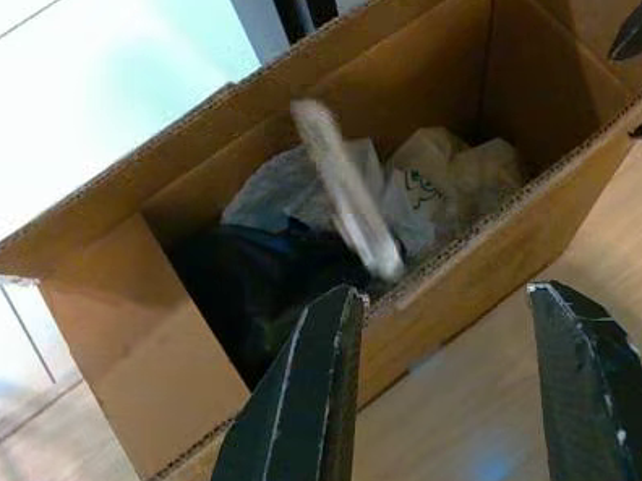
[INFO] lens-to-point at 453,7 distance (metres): 0.51
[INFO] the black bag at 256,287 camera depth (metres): 0.51
